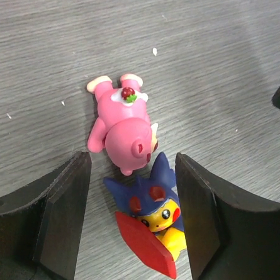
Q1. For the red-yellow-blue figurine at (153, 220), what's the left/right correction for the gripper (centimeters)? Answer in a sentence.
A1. Seen from the wrist camera, the red-yellow-blue figurine at (153, 220) is offset from the fingertips by 1.3 centimeters to the right.

